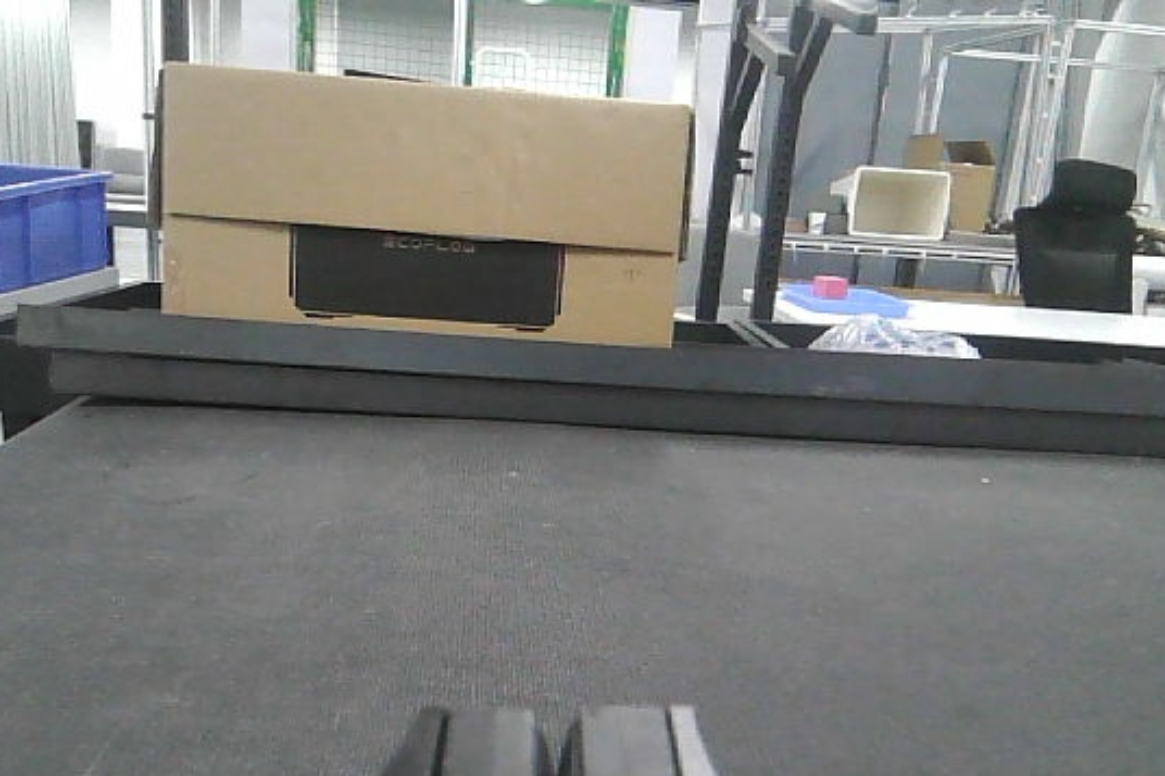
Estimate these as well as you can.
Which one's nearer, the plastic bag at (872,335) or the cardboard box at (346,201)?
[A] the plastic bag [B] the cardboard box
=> B
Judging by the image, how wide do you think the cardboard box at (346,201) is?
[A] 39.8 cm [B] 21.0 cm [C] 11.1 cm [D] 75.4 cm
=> B
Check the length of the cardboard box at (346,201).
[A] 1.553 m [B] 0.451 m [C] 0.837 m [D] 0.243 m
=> B
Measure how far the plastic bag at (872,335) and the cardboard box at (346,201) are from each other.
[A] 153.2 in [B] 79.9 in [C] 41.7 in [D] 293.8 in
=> C
